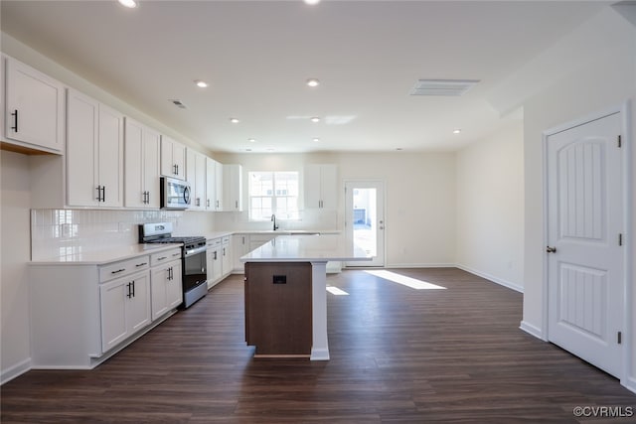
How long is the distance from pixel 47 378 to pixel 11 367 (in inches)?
10.7

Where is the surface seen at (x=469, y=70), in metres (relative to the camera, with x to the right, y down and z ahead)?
(1.47, -1.37, 2.76)

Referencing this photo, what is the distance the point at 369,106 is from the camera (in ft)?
11.9

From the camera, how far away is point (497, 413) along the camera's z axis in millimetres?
1827

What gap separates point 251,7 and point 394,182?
520cm

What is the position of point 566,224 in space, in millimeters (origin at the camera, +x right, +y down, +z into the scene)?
(2263, 117, 2588)

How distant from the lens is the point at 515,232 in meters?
4.64

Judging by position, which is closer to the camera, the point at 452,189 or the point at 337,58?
the point at 337,58

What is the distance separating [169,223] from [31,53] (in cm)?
253

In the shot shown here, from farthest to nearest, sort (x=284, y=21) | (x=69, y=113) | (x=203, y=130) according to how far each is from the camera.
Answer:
(x=203, y=130), (x=69, y=113), (x=284, y=21)

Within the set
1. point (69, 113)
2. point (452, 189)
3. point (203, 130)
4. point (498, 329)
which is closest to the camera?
point (69, 113)

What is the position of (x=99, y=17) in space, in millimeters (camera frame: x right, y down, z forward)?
(-1511, -1349, 1972)

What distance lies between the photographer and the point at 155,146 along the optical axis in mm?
3658

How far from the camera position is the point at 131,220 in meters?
3.68

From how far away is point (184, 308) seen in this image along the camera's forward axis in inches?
150

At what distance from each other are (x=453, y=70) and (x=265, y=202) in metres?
4.73

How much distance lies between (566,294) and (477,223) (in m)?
3.32

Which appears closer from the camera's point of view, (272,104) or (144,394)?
(144,394)

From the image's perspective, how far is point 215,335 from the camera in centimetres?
301

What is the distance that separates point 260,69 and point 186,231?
3364 millimetres

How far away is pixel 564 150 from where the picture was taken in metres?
2.61

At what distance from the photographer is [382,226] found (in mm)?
6547

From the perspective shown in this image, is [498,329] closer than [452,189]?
Yes
